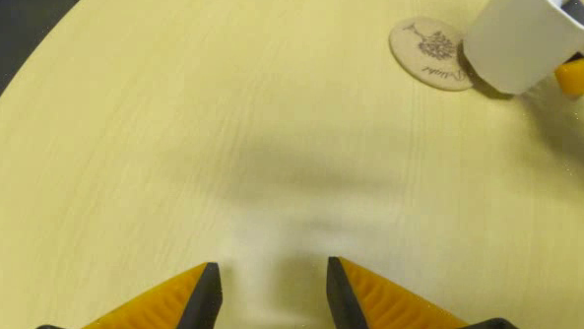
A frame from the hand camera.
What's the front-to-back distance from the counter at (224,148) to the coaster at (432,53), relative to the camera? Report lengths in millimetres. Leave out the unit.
41
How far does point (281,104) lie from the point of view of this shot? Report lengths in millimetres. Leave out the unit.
239
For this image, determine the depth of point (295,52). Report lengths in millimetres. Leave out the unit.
262
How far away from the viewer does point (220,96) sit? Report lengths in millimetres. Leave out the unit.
241
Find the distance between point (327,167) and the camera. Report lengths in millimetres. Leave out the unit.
218
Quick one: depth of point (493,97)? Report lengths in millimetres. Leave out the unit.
245
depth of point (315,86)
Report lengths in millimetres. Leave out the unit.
247
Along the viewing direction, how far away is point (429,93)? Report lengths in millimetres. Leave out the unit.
248
